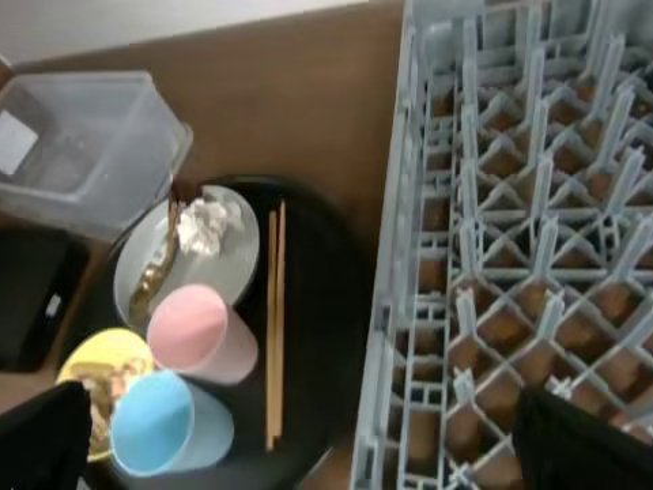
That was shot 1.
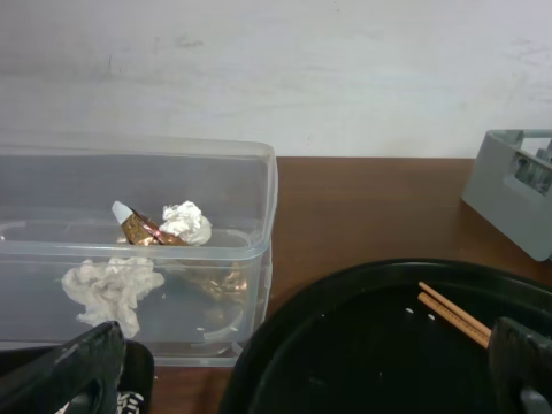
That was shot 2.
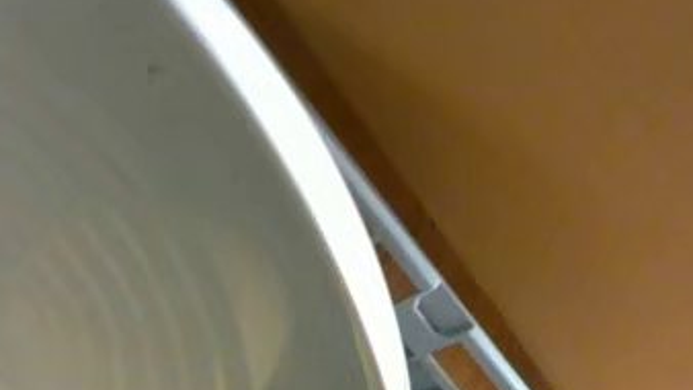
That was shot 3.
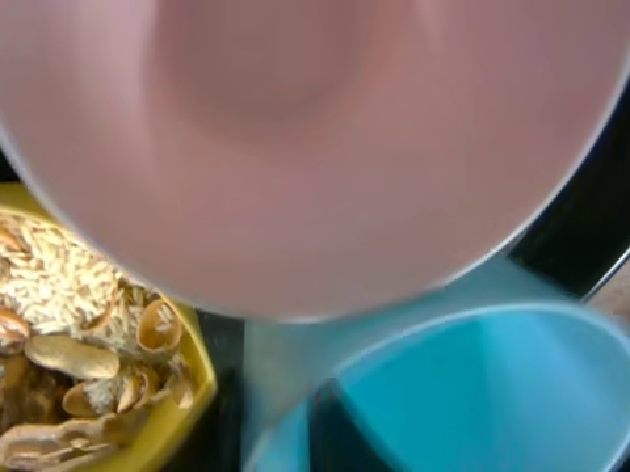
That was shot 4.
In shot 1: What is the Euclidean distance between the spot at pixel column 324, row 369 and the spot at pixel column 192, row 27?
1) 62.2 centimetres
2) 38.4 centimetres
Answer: 1
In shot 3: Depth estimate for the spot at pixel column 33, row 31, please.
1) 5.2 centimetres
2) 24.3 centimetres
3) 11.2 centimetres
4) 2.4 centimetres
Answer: 3
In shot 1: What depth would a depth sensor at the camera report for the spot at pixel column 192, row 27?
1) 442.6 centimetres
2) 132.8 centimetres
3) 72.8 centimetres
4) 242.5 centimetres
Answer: 3
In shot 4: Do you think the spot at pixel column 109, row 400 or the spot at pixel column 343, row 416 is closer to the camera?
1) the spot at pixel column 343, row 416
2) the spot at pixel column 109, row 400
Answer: 1
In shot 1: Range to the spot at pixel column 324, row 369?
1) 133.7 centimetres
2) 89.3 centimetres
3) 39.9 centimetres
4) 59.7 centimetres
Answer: 3
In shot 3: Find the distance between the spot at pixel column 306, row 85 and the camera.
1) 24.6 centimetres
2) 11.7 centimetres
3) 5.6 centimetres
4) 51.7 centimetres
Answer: 4
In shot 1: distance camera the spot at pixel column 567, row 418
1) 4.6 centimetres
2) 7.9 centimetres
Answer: 2
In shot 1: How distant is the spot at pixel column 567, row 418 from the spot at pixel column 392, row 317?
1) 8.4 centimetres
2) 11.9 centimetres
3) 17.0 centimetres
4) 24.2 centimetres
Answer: 4
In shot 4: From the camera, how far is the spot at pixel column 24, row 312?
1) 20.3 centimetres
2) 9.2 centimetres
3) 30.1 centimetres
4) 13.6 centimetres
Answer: 4
